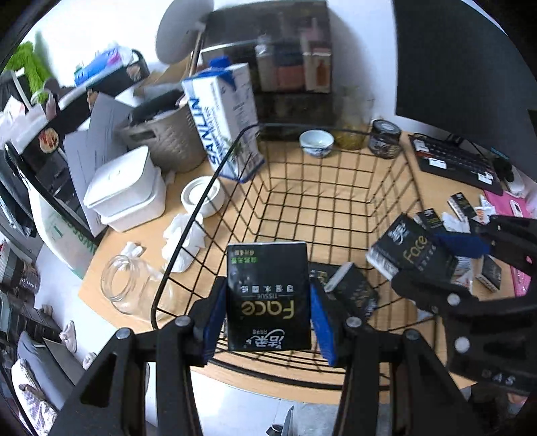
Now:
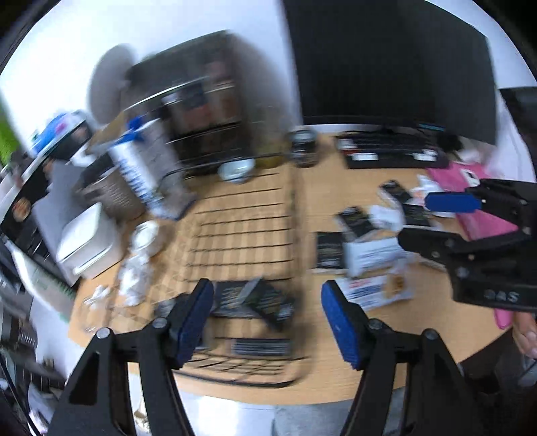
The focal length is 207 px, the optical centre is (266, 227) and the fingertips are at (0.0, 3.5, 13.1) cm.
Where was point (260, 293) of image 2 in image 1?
[353, 283]
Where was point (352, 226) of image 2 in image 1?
[430, 228]
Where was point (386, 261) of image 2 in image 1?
[458, 268]
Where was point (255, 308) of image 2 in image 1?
[346, 299]
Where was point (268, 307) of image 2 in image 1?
[359, 299]
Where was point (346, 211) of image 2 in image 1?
[425, 212]
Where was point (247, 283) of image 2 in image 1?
[339, 268]
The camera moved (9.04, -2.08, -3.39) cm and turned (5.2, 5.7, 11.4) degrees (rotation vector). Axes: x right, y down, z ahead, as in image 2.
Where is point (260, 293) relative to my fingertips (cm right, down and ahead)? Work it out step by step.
In image 1: (353, 283)
Lens distortion: too large to triangulate
Depth by eye: about 24.0 cm
Right of the camera: about -0.7 cm
Down from the camera: about 8.0 cm
Offset = (right, down, depth) - fingertips = (-0.7, 8.0, 24.0) - (0.0, 3.5, 13.1) = (-0.7, 4.5, 10.9) cm
Between the fingers? no
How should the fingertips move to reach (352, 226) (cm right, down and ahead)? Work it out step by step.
In image 1: (430, 228)
Lens distortion: too large to triangulate
Depth by eye: about 29.7 cm
Right of the camera: about 13.2 cm
Down from the camera: about -0.2 cm
Offset = (right, down, depth) - fingertips = (13.2, -0.2, 29.7) - (0.0, 3.5, 13.1) = (13.2, -3.7, 16.6) cm
Between the fingers? no
